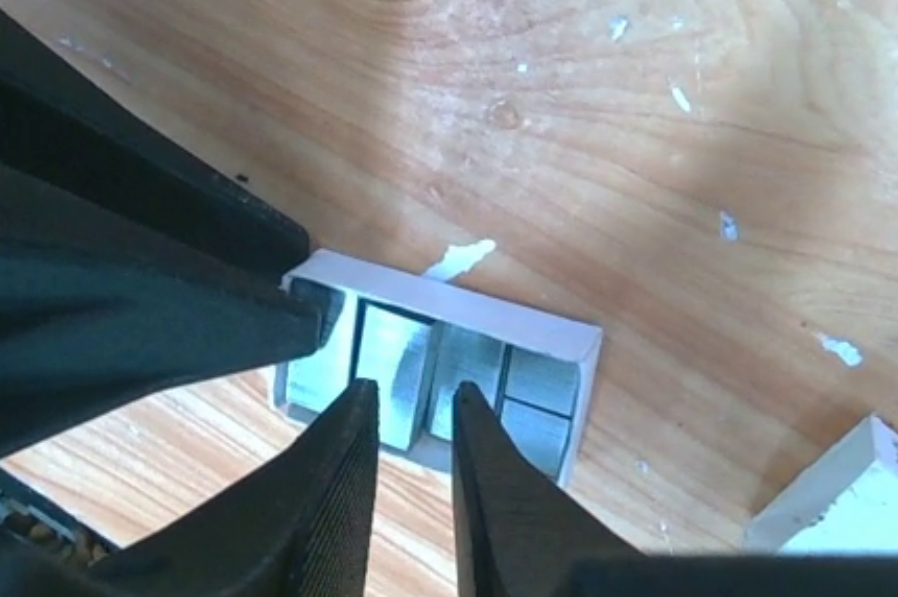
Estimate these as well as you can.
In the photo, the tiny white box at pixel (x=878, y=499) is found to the right of the gripper.
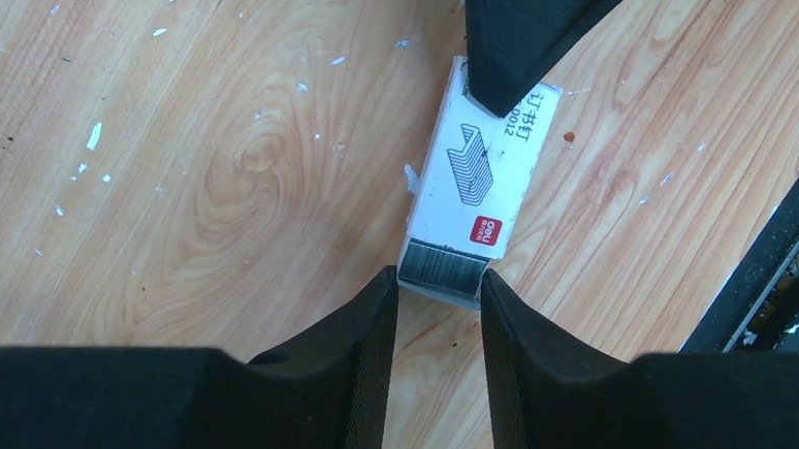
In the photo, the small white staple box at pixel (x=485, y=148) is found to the right of the gripper.
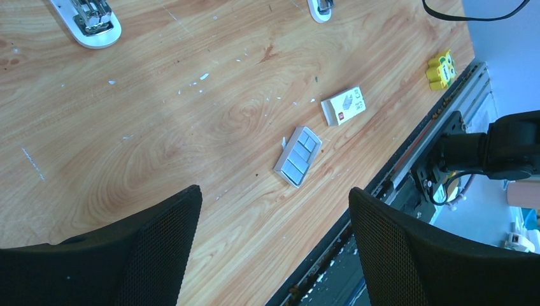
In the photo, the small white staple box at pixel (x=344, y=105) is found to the right of the gripper.
